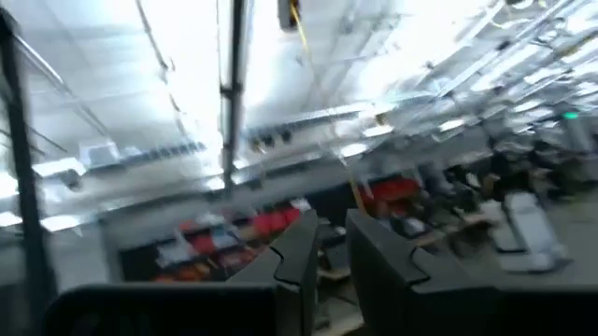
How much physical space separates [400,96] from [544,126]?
2.378 metres

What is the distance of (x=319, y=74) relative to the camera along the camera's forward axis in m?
3.204

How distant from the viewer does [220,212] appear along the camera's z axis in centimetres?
417.0

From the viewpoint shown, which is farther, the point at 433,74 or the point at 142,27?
the point at 433,74

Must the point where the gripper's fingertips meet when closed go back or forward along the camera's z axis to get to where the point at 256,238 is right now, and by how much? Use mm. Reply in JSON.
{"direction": "forward", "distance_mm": 2259}

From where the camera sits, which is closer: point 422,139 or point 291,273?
point 291,273

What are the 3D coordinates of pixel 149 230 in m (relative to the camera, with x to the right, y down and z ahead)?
(-1.995, 0.798, 3.964)

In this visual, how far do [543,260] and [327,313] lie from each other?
2.408 metres

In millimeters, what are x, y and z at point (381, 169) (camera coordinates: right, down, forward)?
(1227, -2, 4567)

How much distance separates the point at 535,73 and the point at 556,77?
1.325 ft

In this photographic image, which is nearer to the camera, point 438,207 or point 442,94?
point 438,207

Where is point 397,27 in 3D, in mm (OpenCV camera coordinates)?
(914, -1338, 2827)

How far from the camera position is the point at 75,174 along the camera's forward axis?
3.315 meters

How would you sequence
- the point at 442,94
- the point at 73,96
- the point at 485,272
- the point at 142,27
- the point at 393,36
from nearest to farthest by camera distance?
the point at 142,27 < the point at 73,96 < the point at 393,36 < the point at 485,272 < the point at 442,94

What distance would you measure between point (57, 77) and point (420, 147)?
442.4 cm

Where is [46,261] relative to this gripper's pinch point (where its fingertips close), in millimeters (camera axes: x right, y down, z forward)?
(-568, 184, 546)

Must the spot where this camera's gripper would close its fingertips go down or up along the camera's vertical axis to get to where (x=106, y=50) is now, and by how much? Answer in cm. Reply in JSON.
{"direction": "up", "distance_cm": 90.4}

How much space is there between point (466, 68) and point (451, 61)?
0.355 metres

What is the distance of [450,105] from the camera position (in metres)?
4.386

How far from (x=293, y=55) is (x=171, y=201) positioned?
8.561 ft

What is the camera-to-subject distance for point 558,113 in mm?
4462

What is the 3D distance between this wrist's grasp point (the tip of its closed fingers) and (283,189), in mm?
4308

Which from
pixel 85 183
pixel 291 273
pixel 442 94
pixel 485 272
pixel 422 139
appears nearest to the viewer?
pixel 291 273

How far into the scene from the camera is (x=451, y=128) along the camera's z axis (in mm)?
4620

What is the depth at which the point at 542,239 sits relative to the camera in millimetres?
3165

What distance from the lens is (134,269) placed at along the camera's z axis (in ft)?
12.349

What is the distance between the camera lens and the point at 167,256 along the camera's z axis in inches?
103.18
